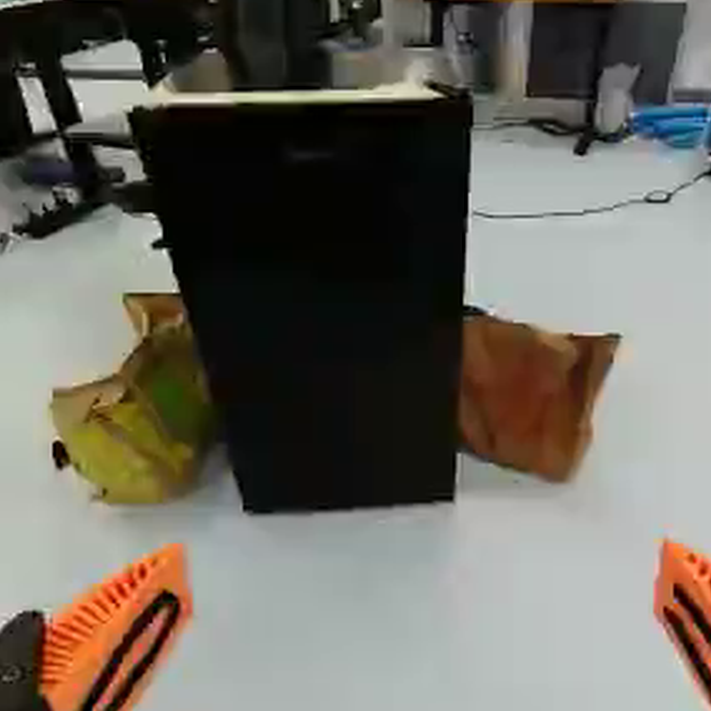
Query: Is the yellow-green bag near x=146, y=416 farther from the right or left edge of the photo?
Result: Right
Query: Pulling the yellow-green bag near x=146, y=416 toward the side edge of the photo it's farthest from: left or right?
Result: Right
